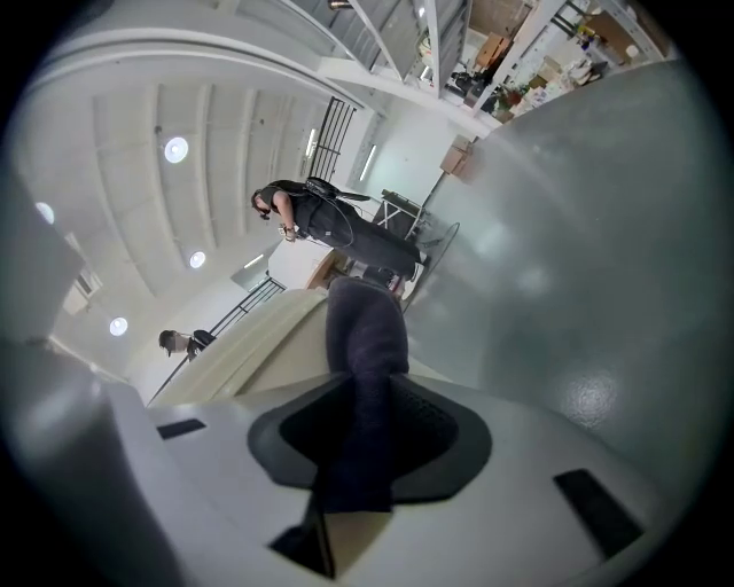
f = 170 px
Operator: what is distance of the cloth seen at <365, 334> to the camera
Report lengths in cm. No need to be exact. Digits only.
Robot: 12
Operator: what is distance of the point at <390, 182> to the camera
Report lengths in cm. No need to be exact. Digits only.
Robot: 493
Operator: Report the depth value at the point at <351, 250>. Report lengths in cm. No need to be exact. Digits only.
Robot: 134
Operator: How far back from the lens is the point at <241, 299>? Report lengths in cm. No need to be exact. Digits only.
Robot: 516
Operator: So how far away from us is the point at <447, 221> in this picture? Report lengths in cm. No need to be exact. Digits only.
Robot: 147
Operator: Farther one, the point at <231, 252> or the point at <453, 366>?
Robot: point at <231, 252>
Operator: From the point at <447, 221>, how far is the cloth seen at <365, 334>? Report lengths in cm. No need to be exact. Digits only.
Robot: 168
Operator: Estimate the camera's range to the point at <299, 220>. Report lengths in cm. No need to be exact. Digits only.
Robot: 127
